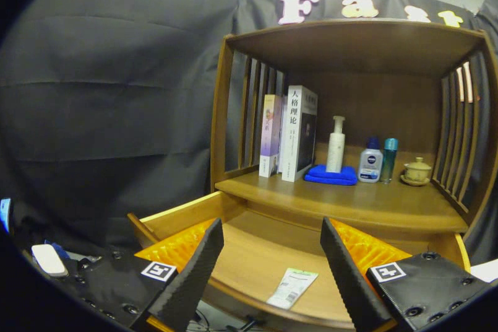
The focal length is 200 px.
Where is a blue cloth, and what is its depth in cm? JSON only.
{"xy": [343, 178], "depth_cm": 48.6}
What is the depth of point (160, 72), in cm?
85.9
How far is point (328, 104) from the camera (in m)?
0.65
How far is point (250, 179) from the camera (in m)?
0.49
